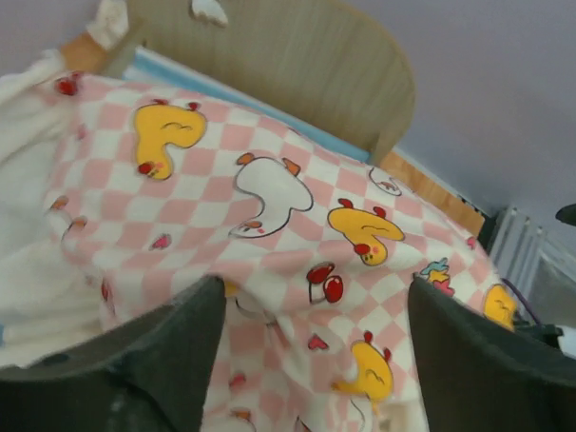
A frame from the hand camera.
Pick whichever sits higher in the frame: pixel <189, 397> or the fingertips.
the fingertips
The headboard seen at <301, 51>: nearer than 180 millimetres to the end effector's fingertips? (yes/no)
no
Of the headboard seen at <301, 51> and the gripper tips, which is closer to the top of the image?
the headboard seen at <301, 51>
